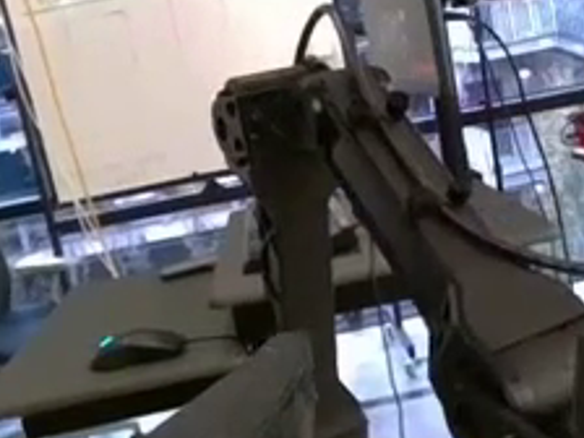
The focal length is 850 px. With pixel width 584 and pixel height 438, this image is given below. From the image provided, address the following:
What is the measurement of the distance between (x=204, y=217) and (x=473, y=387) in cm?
306.9

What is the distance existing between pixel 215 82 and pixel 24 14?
722 millimetres

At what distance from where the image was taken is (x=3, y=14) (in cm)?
319.0

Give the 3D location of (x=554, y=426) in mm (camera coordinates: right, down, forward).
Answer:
(104, 82, 325)

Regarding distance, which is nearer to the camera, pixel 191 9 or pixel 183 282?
pixel 183 282

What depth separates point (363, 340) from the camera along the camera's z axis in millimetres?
3402

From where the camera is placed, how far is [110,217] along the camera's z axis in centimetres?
338.9

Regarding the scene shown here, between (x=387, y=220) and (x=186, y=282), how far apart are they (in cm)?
108.5

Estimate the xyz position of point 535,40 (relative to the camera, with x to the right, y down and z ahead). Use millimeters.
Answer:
(1046, -764, 3530)

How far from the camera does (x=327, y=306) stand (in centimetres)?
57.8

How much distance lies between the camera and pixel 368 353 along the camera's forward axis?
3287mm

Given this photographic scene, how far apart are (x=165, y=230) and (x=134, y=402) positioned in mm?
2343

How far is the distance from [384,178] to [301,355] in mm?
330

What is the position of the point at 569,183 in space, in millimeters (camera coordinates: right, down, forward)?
(1146, -145, 3386)

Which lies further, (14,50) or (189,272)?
(14,50)

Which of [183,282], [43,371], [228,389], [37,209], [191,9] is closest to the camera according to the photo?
[228,389]

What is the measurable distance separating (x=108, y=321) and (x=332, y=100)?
967 mm

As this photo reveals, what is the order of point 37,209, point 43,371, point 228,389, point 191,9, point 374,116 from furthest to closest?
1. point 37,209
2. point 191,9
3. point 43,371
4. point 374,116
5. point 228,389

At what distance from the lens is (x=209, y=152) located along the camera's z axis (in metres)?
3.259

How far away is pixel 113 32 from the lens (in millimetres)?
3186

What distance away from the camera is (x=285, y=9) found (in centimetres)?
318.0

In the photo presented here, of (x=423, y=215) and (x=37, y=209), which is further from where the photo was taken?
(x=37, y=209)

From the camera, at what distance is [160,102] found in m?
3.223
